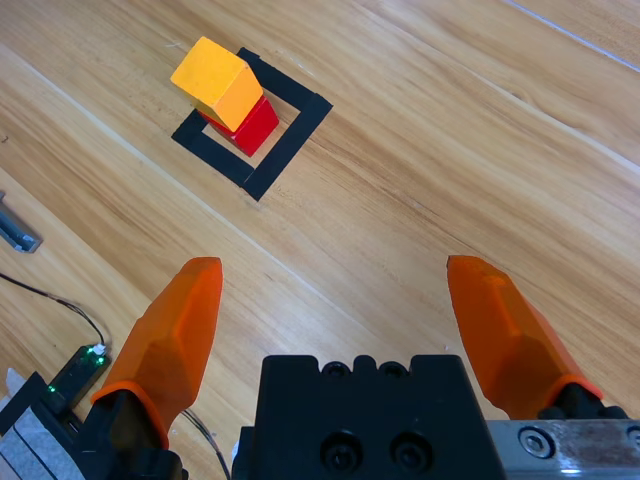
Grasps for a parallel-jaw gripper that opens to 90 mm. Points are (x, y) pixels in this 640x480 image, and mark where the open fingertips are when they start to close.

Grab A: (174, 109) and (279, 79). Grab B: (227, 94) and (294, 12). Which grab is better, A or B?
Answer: A

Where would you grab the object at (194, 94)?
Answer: [[197, 127], [256, 67]]

